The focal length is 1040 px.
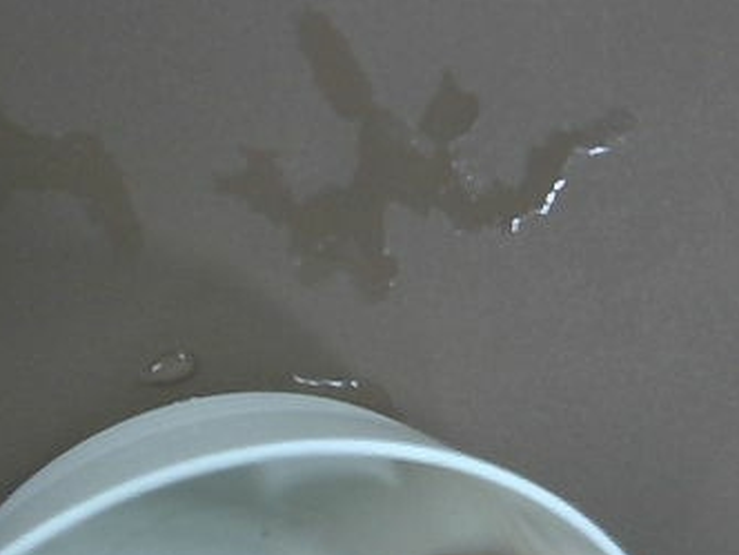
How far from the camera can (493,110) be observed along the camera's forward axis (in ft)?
0.550

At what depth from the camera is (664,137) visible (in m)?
0.177

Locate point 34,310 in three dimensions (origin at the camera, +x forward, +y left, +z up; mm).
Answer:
(156, 51, -5)

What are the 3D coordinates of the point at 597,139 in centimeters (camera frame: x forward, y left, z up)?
(17.4, -3.8, 2.3)

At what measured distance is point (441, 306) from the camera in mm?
174

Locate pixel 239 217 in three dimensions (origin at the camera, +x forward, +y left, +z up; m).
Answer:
(0.160, 0.020, 0.009)

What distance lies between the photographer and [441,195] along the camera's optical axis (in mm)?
169

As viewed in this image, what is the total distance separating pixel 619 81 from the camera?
0.565 feet

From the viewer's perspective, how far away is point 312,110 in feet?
0.522

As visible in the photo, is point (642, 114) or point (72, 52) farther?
point (642, 114)

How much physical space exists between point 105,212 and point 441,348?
60 millimetres

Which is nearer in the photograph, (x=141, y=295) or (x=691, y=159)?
(x=141, y=295)

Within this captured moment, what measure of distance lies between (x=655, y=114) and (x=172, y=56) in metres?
0.081

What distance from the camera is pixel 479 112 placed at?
167 mm

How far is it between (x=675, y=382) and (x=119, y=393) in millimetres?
100

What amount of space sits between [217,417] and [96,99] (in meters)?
0.050

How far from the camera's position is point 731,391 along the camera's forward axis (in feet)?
0.643

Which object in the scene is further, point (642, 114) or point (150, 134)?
point (642, 114)

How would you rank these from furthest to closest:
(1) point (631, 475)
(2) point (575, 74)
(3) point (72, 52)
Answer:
1. (1) point (631, 475)
2. (2) point (575, 74)
3. (3) point (72, 52)

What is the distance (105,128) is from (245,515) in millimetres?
67

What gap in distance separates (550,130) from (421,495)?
0.064 meters

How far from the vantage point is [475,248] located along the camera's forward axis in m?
0.173

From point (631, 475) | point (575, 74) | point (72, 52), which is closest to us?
point (72, 52)
